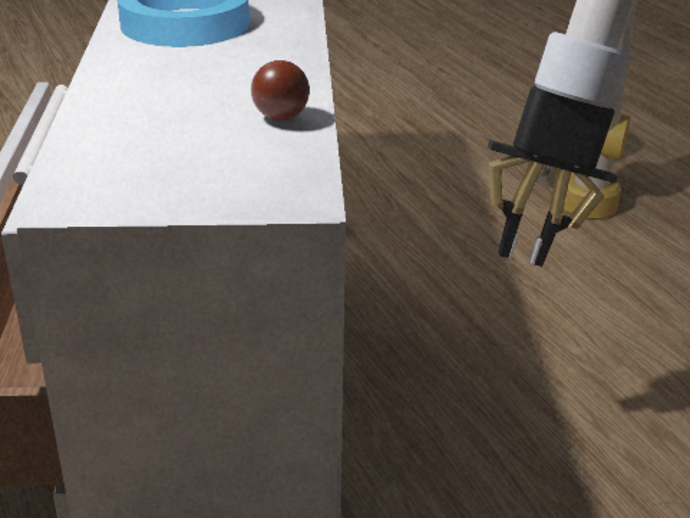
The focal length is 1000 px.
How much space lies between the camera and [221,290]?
579mm

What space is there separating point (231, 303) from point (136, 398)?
9.4 centimetres

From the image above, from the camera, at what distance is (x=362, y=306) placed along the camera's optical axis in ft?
3.397

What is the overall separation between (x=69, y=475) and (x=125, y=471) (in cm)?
3.7

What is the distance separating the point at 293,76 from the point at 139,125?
0.355 ft

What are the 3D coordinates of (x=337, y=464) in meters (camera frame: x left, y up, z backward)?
(0.005, -0.136, -0.662)

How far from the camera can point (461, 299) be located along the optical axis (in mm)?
1049

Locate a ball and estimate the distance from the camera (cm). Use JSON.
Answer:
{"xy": [280, 89], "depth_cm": 64.8}

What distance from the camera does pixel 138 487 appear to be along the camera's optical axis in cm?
66.0

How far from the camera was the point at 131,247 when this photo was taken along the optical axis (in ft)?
1.839

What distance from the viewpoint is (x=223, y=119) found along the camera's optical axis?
26.52 inches

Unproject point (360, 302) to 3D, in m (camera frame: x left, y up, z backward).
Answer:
(-0.016, -0.045, -1.042)

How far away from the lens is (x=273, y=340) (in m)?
0.601

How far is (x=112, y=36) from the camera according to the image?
0.805m
